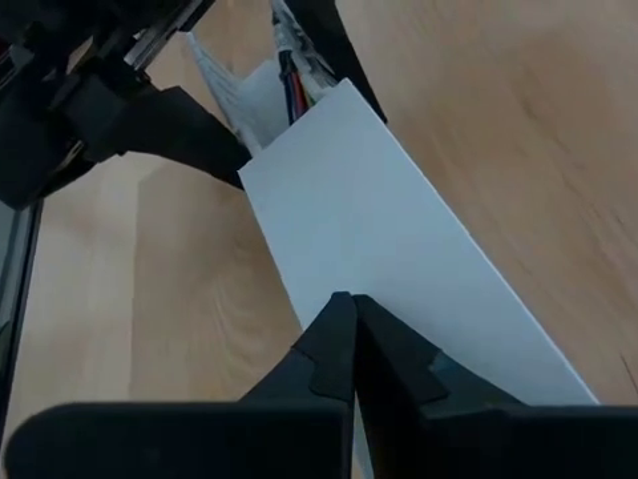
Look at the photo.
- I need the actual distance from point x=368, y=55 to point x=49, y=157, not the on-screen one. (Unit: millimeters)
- 157 millimeters
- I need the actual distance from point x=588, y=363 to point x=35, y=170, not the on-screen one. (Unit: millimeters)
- 195 millimeters
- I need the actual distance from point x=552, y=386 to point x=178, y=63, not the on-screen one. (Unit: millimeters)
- 332 millimeters
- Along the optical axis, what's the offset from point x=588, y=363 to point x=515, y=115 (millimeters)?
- 43 millimeters
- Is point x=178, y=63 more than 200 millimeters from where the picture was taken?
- Yes
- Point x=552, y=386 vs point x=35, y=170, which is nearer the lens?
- Point x=552, y=386
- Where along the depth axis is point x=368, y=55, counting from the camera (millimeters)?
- 224 millimeters
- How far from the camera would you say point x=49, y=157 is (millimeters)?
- 155 millimeters
